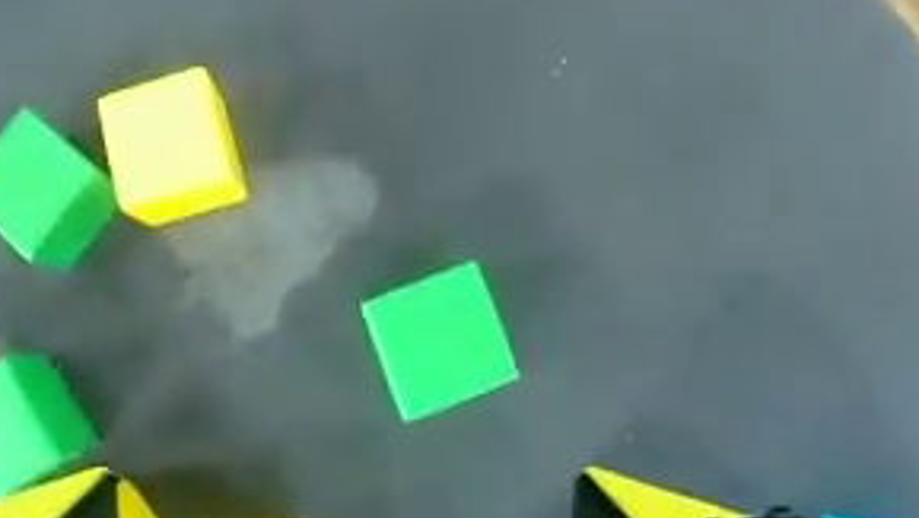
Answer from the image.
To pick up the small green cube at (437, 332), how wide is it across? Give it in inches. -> 1.1 in.
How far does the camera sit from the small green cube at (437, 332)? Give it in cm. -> 15.0 cm.
